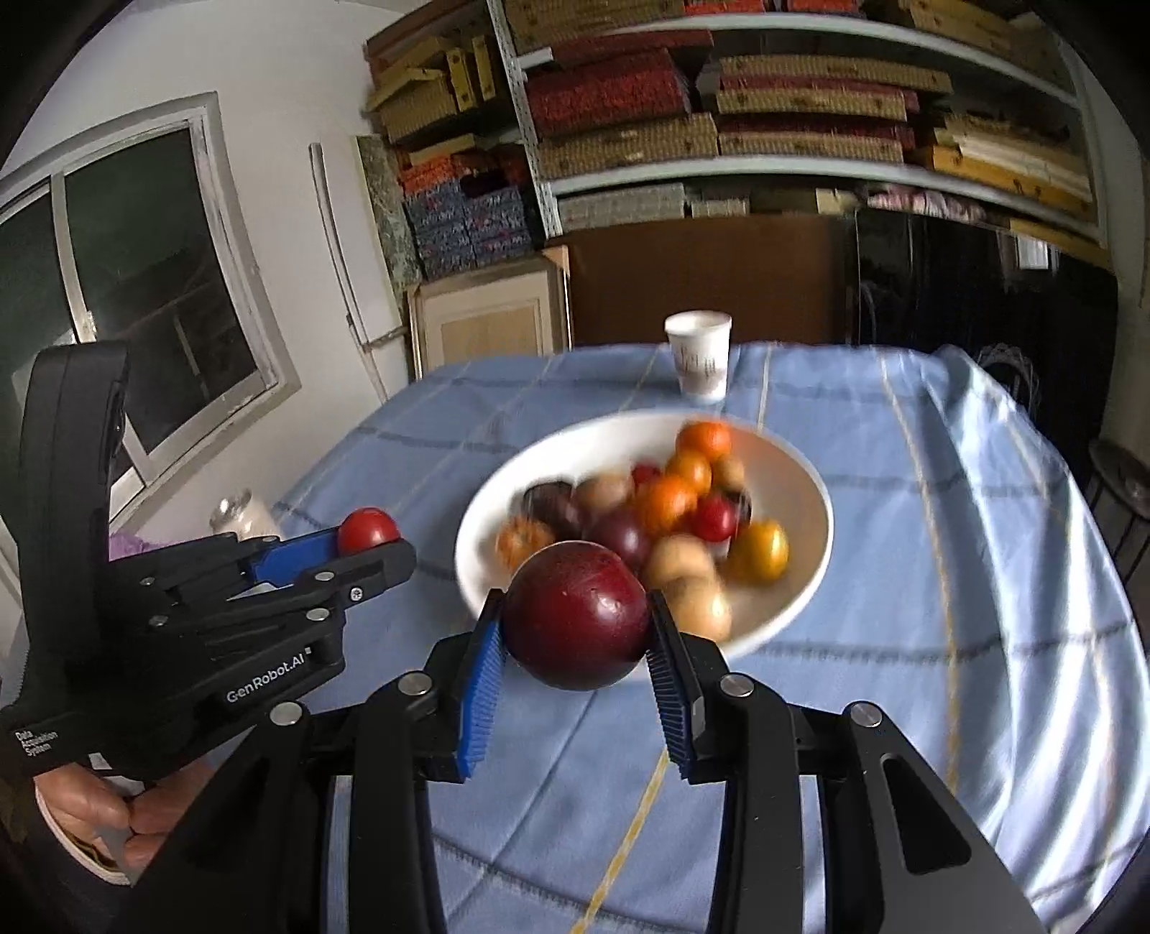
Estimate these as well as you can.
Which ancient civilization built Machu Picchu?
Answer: The Inca built Machu Picchu in the 15th century.
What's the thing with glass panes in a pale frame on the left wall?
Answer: A window
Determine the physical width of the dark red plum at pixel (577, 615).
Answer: 38mm
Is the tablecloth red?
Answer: No, the tablecloth is blue.
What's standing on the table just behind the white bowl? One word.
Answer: Cup
